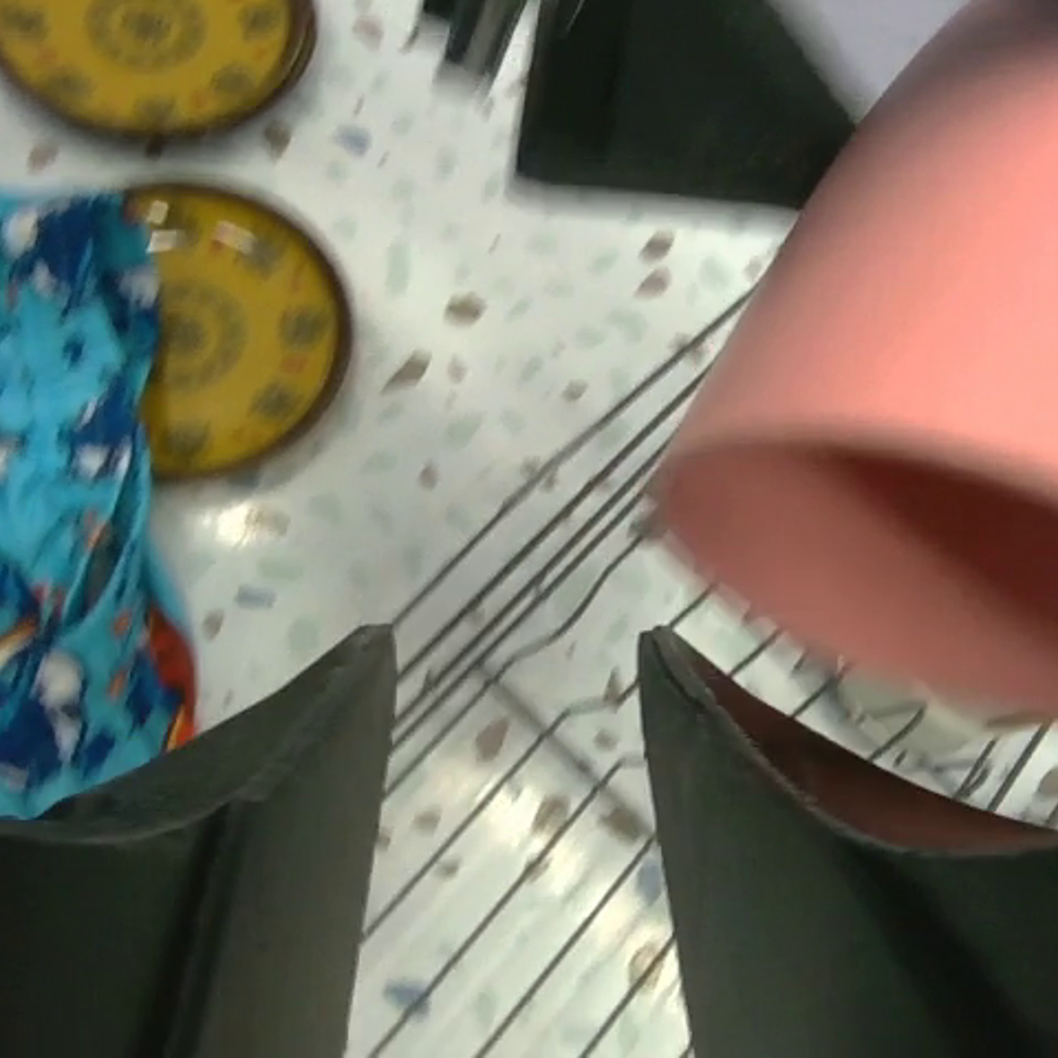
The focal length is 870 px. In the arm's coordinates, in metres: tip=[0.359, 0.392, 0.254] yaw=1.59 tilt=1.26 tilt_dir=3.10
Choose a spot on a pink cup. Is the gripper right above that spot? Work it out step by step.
Pink cup: at (911, 347)
Going straight down, the gripper lands at: (421, 789)
Offset right in the picture ≈ 0.033 m
Offset up in the picture ≈ 0.017 m
Picture right, in the arm's axes = (cos(yaw), sin(yaw)) = (cos(1.59), sin(1.59)) = (-0.019, 1.000)
Picture up, in the arm's axes = (-sin(yaw), cos(yaw)) = (-1.000, -0.019)
Move = offset right × picture right + offset up × picture up = 0.033 × (-0.019, 1.000) + 0.017 × (-1.000, -0.019) = (-0.018, 0.033) m
New position = tip + move = (0.359, 0.392) + (-0.018, 0.033) = (0.341, 0.425) m
Distance to move = √((-0.018)² + 0.033²) = 0.038 m
Lined up (within 0.02 m)? 0.038 ≥ 0.02, so no
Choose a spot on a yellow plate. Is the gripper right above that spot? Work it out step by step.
Yellow plate: at (254, 314)
Going straight down, the gripper lands at: (421, 789)
Offset right in the picture ≈ -0.087 m
Offset up in the picture ≈ 0.209 m
Picture right, in the arm's axes = (cos(yaw), sin(yaw)) = (cos(1.59), sin(1.59)) = (-0.019, 1.000)
Picture up, in the arm's axes = (-sin(yaw), cos(yaw)) = (-1.000, -0.019)
Move = offset right × picture right + offset up × picture up = -0.087 × (-0.019, 1.000) + 0.209 × (-1.000, -0.019) = (-0.207, -0.091) m
New position = tip + move = (0.359, 0.392) + (-0.207, -0.091) = (0.152, 0.301) m
Distance to move = √((-0.207)² + (-0.091)²) = 0.226 m
Lined up (within 0.02 m)? 0.226 ≥ 0.02, so no
